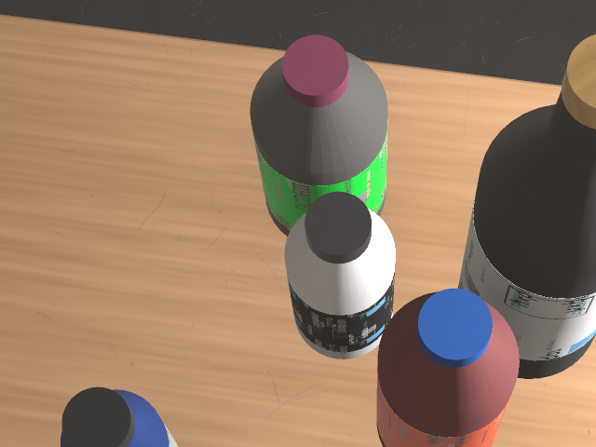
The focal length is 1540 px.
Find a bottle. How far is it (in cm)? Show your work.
Location: (319, 129)
Endpoints: (255, 143), (386, 119)
Size in the image = sqrt((386 - 255)^2 + (143 - 119)^2) = 133 px
Physical size: about 6.3 cm
Depth = focal length * physical size / size in the image = 1540 * 6.3 / 133 = 72.9 cm
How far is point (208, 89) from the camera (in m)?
0.868
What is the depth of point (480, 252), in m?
0.679
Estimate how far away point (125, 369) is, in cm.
81.7
